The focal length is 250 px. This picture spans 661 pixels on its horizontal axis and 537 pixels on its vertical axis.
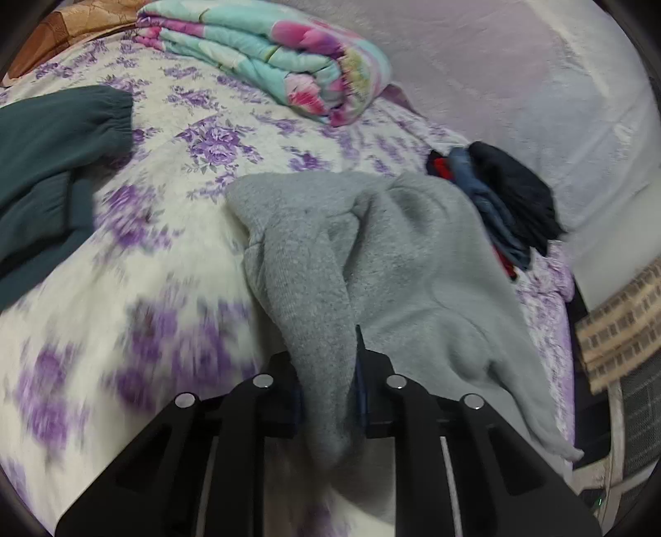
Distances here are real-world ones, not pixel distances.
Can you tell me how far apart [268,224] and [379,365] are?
81mm

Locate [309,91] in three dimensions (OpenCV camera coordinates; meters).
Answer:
(-0.023, -0.218, 0.252)

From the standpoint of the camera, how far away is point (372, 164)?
0.321m

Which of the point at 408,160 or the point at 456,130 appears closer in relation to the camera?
the point at 408,160

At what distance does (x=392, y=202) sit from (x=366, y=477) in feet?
0.507

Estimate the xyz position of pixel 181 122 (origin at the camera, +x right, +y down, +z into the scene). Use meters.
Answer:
(-0.122, -0.124, 0.159)

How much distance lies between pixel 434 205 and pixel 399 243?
50 mm

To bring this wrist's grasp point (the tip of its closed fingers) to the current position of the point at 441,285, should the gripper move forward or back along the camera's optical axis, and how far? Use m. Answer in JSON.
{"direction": "forward", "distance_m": 0.055}

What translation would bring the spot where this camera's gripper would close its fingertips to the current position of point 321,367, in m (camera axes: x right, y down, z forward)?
(-0.002, -0.001, -0.046)

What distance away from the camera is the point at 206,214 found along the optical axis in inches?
5.32

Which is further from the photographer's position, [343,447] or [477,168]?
[477,168]

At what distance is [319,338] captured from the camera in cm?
8.9

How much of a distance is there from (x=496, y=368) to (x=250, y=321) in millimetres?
209

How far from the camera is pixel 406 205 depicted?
0.521 feet

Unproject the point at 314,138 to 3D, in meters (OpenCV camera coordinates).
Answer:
(-0.015, -0.143, 0.246)

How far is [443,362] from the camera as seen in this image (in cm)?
16.0

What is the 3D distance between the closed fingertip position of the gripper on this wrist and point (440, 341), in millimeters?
89

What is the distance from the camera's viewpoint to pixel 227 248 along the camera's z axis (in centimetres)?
13.3

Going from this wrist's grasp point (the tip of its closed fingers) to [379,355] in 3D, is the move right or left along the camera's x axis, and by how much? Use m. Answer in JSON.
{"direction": "right", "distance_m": 0.020}

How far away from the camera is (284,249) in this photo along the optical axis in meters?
0.105

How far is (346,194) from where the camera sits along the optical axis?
156mm

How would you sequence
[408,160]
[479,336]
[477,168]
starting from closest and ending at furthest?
[479,336]
[477,168]
[408,160]

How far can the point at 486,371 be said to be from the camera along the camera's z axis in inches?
6.99

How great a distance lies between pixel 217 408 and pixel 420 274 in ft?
0.439

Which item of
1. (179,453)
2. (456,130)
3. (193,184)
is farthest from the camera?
(456,130)

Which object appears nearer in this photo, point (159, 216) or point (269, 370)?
point (269, 370)

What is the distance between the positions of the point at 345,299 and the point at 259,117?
21.7 cm
